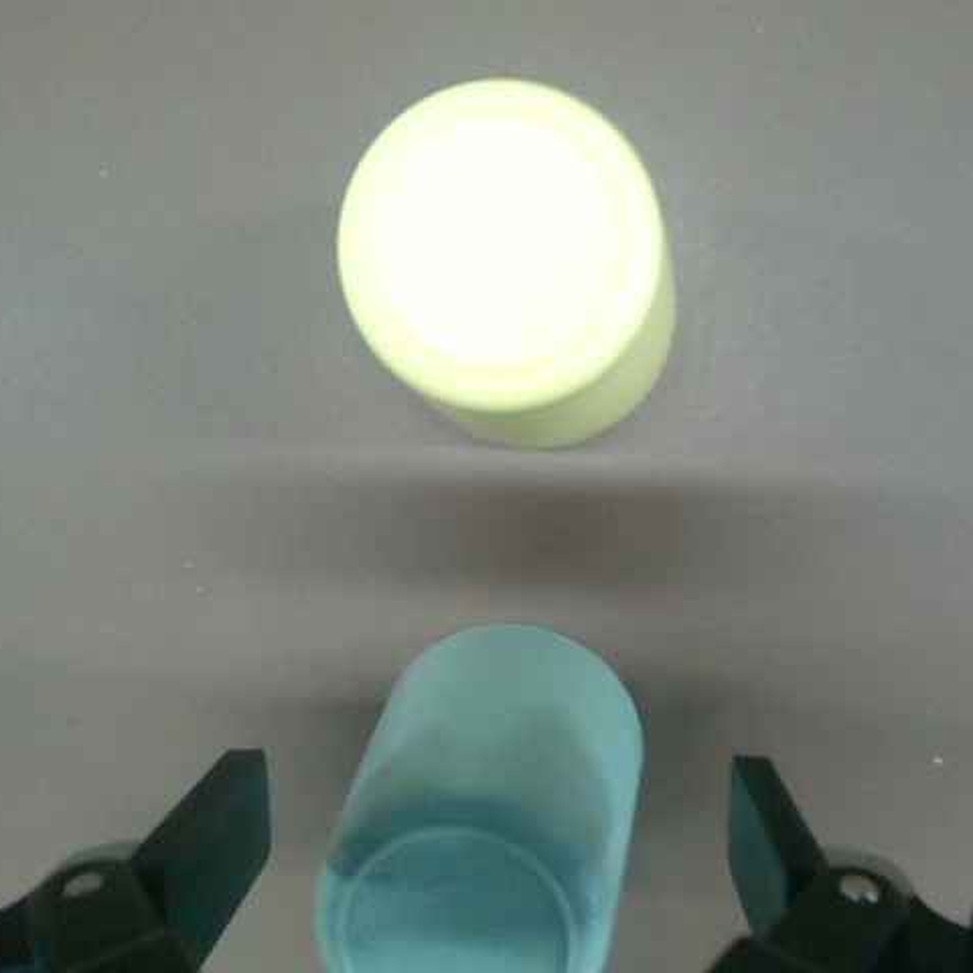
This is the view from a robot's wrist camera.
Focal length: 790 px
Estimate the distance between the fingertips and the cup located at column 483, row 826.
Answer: 23mm
